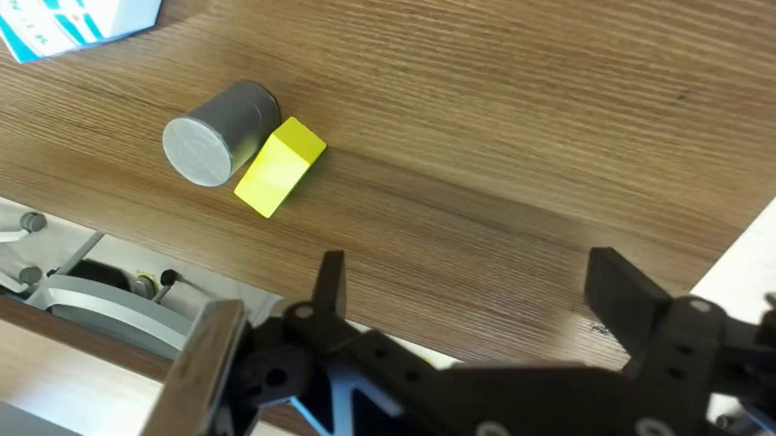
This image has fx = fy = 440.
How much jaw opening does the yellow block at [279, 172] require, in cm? Around 3.0cm.
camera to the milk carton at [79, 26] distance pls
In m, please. Around 0.243m.
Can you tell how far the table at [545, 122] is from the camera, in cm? Around 24.3cm.
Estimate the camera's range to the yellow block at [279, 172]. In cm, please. Around 27.3cm.
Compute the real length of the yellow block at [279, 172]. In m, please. Around 0.064m.
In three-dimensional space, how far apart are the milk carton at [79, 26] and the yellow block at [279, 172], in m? Around 0.131m.
